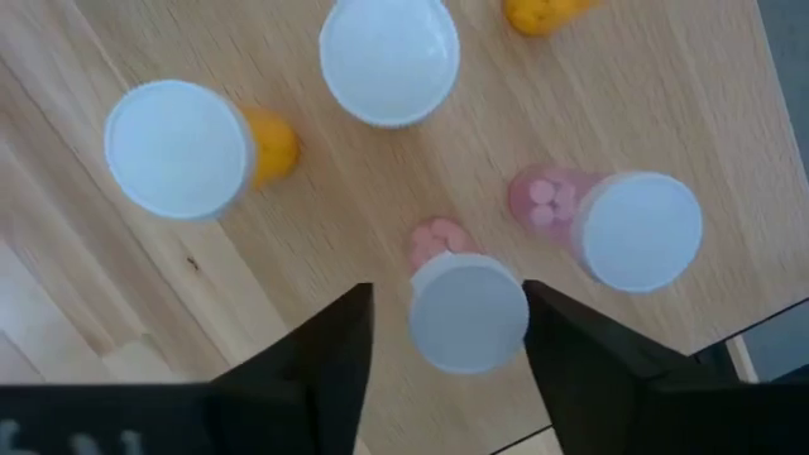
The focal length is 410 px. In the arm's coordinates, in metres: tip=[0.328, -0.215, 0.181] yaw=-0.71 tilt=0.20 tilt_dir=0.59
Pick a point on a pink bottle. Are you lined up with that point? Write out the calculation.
Pink bottle: at (468, 314)
Spot straight below the gripper: (450, 298)
Gap right in the image: about 0.001 m
Gap up in the image: about 0.003 m
Image right, in the arm's axes = (cos(yaw), sin(yaw)) = (cos(-0.71), sin(-0.71)) = (0.758, -0.652)
Image up, in the arm's axes = (-sin(yaw), cos(yaw)) = (0.652, 0.758)
Move = gap right * image right + gap up * image up = 0.001 * (0.758, -0.652) + 0.003 * (0.652, 0.758) = (0.003, 0.002) m
Target = tip + move = (0.328, -0.215) + (0.003, 0.002) = (0.331, -0.213) m
Length of the move = sqrt(0.003^2 + 0.002^2) = 0.004 m
Lined up (within 0.02 m)? 0.004 < 0.02, so yes
